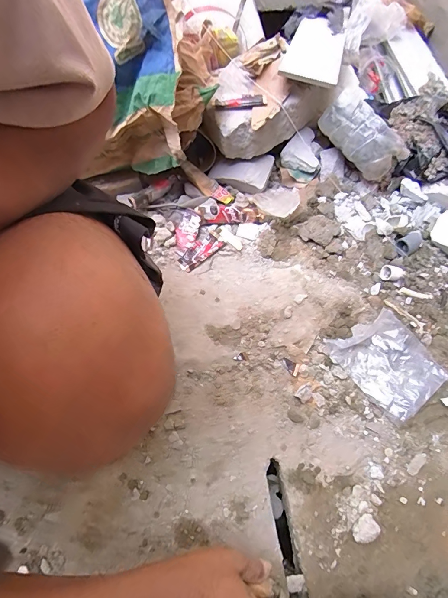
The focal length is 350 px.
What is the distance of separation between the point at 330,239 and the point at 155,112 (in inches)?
13.73

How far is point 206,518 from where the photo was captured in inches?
19.43

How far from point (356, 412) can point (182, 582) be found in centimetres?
32.6

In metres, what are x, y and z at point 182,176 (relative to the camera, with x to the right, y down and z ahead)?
(-0.077, -0.233, 0.666)

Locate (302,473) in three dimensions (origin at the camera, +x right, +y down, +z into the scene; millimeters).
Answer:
(117, 256, 509)

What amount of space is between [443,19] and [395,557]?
101.1 cm

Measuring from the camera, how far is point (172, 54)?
463 mm

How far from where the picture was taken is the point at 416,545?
18.22 inches

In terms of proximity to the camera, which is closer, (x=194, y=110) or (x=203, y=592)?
(x=203, y=592)

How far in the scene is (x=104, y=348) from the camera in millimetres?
178

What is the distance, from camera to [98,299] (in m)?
0.180

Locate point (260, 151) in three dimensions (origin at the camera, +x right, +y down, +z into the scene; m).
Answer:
(0.069, -0.271, 0.631)

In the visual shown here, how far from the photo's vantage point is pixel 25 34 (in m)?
0.167

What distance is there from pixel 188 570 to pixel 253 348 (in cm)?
29.7

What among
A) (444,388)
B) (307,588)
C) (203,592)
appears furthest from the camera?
(444,388)

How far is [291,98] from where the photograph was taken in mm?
577

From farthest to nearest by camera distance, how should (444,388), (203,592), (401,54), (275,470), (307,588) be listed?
(401,54) > (275,470) > (444,388) > (307,588) > (203,592)

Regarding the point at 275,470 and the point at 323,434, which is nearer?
the point at 323,434

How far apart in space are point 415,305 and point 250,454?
0.353 metres

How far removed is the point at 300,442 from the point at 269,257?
1.022 feet

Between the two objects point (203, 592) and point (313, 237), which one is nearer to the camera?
point (203, 592)

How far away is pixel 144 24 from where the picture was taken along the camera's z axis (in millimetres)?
446

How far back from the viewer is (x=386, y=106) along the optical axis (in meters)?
0.665
